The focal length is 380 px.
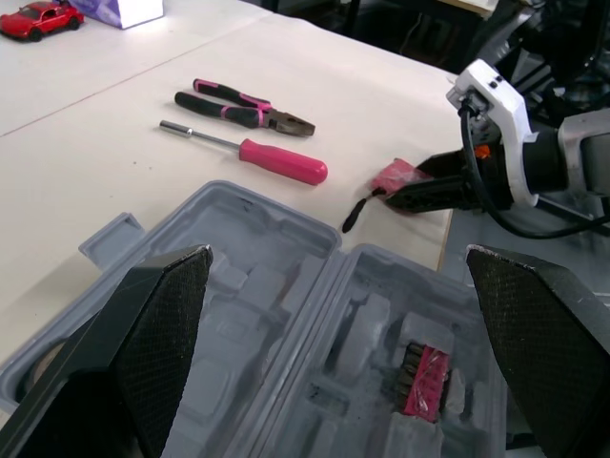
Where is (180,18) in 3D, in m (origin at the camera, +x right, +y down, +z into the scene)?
(-0.199, -0.334, 0.600)

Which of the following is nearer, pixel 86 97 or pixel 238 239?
pixel 238 239

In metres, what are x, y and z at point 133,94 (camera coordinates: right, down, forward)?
(-0.190, -0.147, 0.417)

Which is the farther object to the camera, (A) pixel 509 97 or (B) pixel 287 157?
(B) pixel 287 157

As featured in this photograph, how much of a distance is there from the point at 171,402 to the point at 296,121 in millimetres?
378

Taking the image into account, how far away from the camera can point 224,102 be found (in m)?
0.44

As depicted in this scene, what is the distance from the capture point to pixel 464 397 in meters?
0.23

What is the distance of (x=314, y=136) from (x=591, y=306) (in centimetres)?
38.3

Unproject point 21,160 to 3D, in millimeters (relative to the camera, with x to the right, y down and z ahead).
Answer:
(-238, -56, 313)

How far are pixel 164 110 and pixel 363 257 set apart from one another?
0.905 ft

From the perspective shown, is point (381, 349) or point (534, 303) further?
point (381, 349)

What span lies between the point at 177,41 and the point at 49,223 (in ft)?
1.23

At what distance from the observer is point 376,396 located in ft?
0.73

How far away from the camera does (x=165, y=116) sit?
1.309 ft

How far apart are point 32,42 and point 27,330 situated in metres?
0.41

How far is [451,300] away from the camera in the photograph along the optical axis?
0.28 metres

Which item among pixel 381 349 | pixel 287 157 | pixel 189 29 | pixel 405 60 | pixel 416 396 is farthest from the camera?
pixel 405 60

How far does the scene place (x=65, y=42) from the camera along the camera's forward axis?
1.546ft

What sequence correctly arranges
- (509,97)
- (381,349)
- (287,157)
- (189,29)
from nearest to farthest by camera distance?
(381,349), (509,97), (287,157), (189,29)

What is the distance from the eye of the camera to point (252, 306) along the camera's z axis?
0.807 ft

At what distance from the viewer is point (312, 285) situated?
10.20 inches

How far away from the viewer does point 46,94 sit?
0.39 metres

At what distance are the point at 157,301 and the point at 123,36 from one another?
1.872 feet
